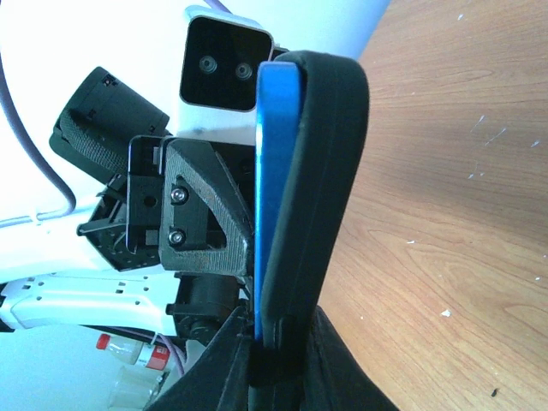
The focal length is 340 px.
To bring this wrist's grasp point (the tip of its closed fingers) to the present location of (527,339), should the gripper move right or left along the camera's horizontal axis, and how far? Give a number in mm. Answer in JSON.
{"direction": "right", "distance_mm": 166}

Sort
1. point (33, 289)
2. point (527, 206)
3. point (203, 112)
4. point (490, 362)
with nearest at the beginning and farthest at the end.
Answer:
point (203, 112) → point (490, 362) → point (527, 206) → point (33, 289)

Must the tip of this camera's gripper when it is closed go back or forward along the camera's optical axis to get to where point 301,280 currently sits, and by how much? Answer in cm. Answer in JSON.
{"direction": "back", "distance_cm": 2.8}

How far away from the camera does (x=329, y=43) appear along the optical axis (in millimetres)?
687

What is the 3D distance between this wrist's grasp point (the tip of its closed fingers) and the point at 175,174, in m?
0.087

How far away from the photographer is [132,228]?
17.9 centimetres

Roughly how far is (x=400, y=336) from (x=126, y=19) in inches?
24.73

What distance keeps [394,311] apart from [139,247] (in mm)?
244

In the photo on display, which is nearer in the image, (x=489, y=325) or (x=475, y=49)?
(x=489, y=325)

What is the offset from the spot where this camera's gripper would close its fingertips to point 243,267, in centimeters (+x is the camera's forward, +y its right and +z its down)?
(1.9, -1.2, -1.1)

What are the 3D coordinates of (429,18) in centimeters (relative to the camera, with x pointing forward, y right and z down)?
(48.0, 22.6, -26.9)

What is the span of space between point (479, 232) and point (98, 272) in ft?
1.306

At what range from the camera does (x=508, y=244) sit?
254 mm

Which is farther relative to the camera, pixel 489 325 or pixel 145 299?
pixel 145 299

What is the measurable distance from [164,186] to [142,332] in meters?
0.660

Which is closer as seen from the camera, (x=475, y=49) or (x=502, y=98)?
(x=502, y=98)

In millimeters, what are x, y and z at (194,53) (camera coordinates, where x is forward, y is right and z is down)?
(159, -38, -72)

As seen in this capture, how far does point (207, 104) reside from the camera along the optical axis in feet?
0.565

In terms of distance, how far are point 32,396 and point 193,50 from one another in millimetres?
1005

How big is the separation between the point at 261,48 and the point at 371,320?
0.279 m

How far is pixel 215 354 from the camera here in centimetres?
6.4

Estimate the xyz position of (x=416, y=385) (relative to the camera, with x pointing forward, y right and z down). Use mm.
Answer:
(268, 116, 147)

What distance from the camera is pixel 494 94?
0.324 meters

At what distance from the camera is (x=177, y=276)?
0.405 meters

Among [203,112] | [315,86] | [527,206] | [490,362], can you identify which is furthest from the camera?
[527,206]

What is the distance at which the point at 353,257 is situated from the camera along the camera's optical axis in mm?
403

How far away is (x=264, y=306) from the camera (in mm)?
70
